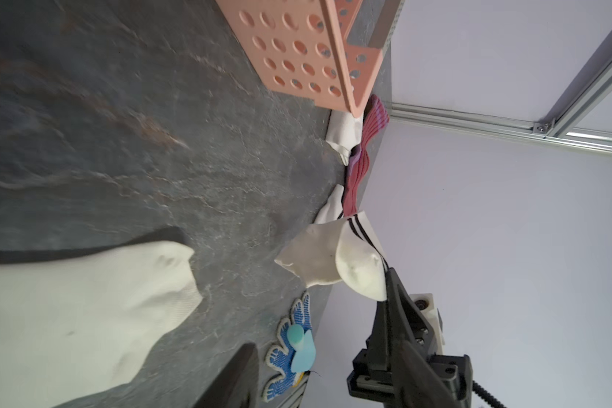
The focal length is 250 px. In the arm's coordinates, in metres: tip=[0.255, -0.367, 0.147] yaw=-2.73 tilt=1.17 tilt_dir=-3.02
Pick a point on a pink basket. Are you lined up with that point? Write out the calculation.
Pink basket: pixel (306, 63)
Where the gripper would land if it went straight down: (111, 249)
Offset right in the picture ~ 0.125 m
Offset up in the picture ~ 0.063 m
Picture right, in the arm's axes = (cos(yaw), sin(yaw)) = (cos(-2.73), sin(-2.73)) = (-0.916, -0.400)
Picture up, in the arm's axes = (-sin(yaw), cos(yaw)) = (0.400, -0.916)
Move = offset right * picture right + offset up * picture up = 0.125 * (-0.916, -0.400) + 0.063 * (0.400, -0.916) = (-0.089, -0.108) m
Target = tip + move = (0.255, -0.367) + (-0.089, -0.108) = (0.166, -0.475) m
Length of the move = sqrt((-0.089)**2 + (-0.108)**2) = 0.140 m
Lined up (within 0.02 m)? 0.140 >= 0.02, so no
